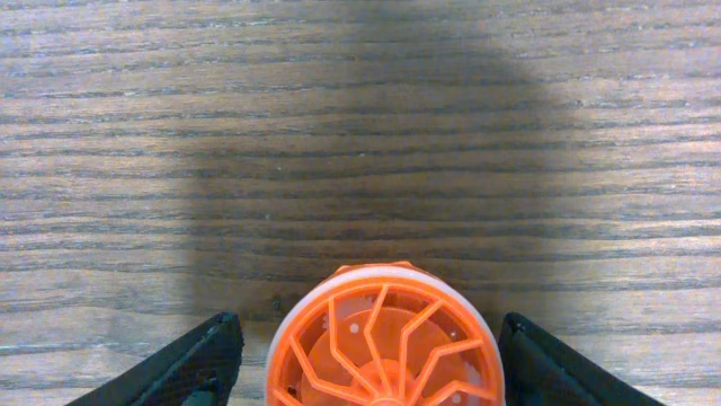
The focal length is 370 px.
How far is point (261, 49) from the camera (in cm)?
10.2
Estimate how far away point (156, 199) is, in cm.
10.3
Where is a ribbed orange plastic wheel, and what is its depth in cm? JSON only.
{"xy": [384, 342], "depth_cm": 7.6}
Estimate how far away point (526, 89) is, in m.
0.102
